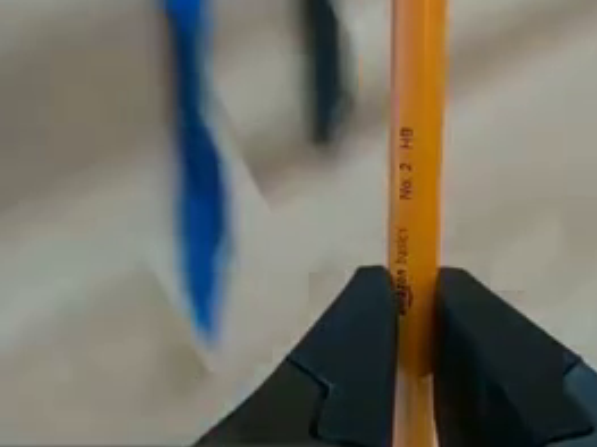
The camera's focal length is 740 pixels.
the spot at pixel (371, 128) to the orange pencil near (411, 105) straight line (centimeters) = 15.9
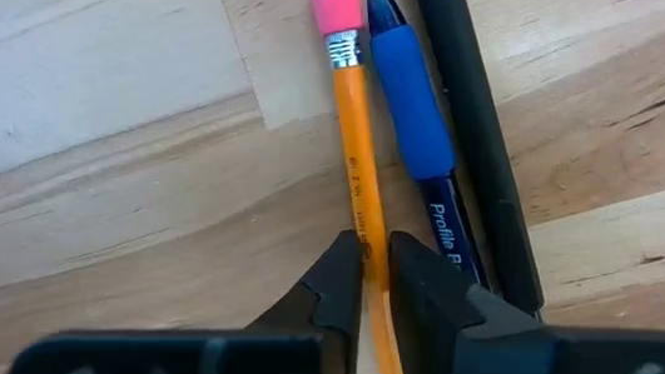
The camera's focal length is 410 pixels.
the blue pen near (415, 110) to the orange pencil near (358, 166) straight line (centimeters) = 1.7
